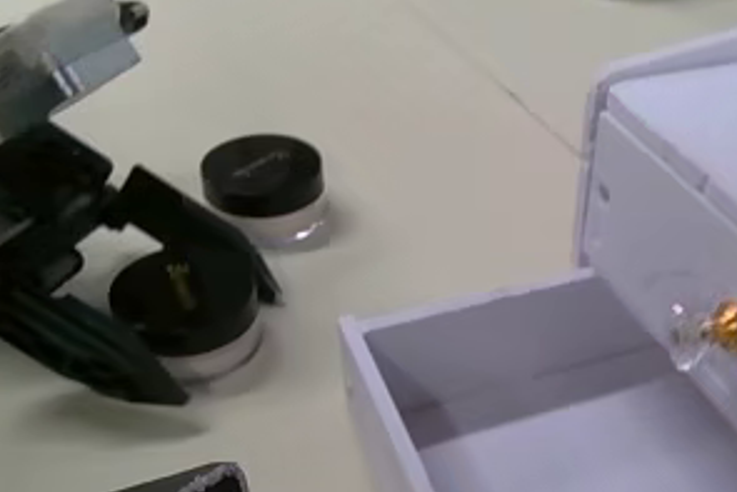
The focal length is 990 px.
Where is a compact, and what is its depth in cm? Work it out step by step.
Pixel: (258, 181)
Edges: (206, 191), (323, 191)
Size in pixels = 323 - 206 = 117 px
Actual size ≈ 4.9 cm
Depth = focal length · actual size / size in pixels = 990 · 4.9 / 117 = 41.5 cm
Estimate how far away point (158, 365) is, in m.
0.336
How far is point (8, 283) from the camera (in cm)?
32.3
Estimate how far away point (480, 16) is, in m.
0.622
